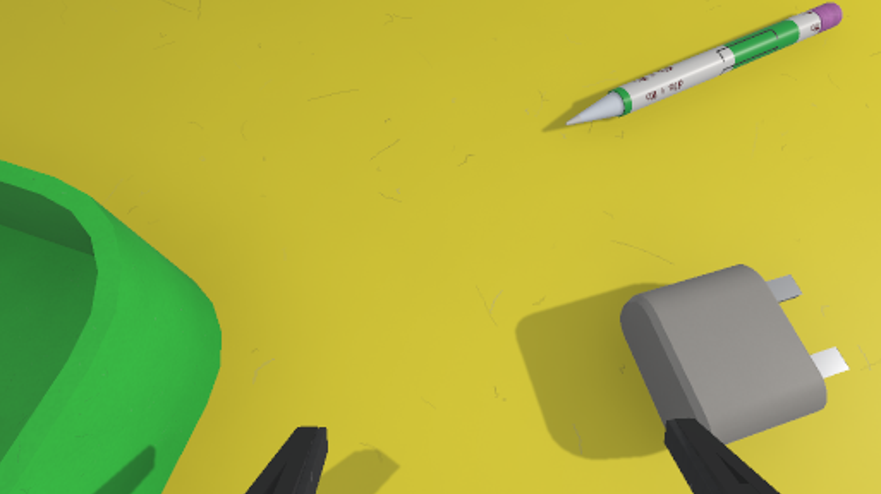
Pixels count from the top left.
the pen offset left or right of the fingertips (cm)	9 to the right
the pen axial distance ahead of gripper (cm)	11
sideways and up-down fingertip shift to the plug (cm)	6 to the right, then 0 up
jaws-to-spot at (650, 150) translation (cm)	7 to the right, then 4 up, then 10 forward
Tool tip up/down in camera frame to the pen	up
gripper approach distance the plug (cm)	3
